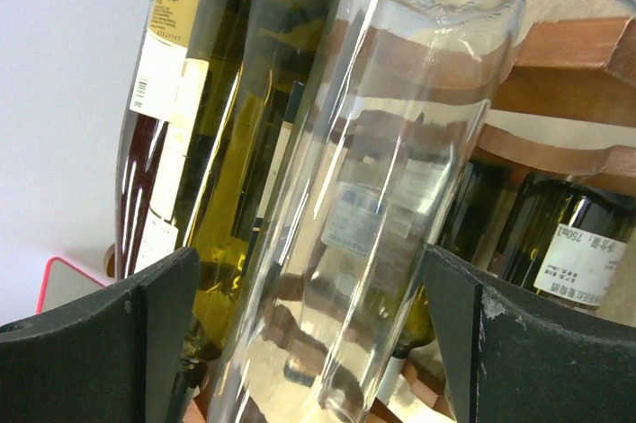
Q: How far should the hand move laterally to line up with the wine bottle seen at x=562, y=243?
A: From here, 16.4 cm right.
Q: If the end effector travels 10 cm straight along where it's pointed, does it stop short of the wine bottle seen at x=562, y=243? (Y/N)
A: N
